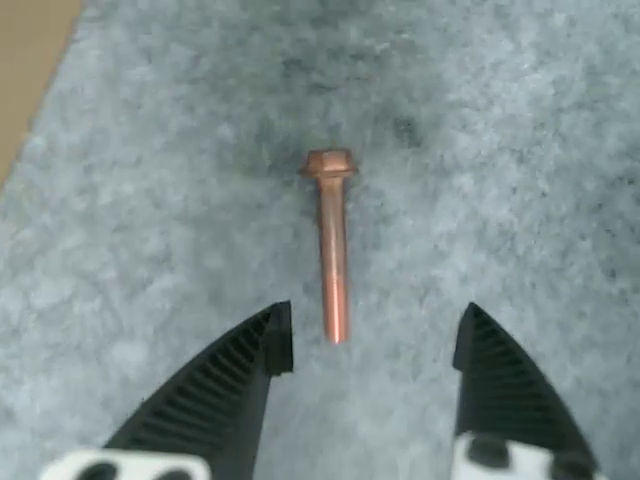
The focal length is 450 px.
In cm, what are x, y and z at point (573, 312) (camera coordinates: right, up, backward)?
(10.6, -3.0, -18.9)

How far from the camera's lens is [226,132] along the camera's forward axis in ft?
0.56

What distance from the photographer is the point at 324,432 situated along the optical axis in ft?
0.64

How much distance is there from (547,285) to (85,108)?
193 millimetres

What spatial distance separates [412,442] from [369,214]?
0.10 metres

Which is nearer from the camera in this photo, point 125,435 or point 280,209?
point 125,435

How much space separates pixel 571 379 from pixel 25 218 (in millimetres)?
232

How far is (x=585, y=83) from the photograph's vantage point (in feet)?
0.57

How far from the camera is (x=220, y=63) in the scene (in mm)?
167

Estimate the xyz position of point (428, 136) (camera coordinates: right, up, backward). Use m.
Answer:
(0.042, 0.040, -0.174)

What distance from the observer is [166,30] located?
16.4 centimetres

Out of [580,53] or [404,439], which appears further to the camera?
[404,439]

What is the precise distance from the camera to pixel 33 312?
17.9 centimetres

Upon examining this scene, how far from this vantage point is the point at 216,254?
17.8 centimetres

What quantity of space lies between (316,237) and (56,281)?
0.10 metres

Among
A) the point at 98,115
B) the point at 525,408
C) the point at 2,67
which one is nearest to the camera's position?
the point at 525,408

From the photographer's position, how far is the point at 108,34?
0.16 meters

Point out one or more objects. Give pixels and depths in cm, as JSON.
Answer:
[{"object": "copper bolt", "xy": [333, 250], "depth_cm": 17.0}]
